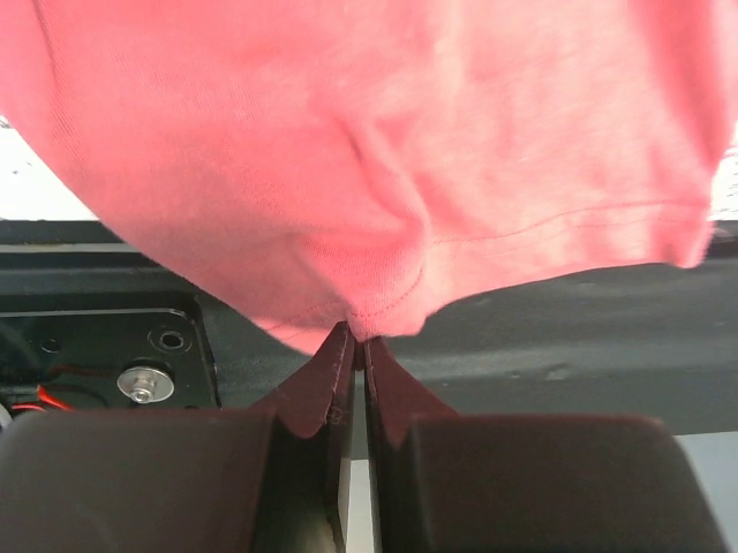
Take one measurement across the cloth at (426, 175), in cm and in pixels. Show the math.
Real size ≈ 19.1 cm
Edges: (58, 175), (712, 175)
Apparent size = 712 - 58 = 654 px
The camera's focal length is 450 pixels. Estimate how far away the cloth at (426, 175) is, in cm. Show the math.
Distance from the camera = focal length × real size / apparent size = 450 × 19.1 / 654 = 13.1 cm
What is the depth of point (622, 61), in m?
0.122
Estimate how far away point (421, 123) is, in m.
0.124
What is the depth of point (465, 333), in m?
0.179
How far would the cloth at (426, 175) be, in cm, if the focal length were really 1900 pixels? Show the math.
Distance from the camera = focal length × real size / apparent size = 1900 × 19.1 / 654 = 55.5 cm
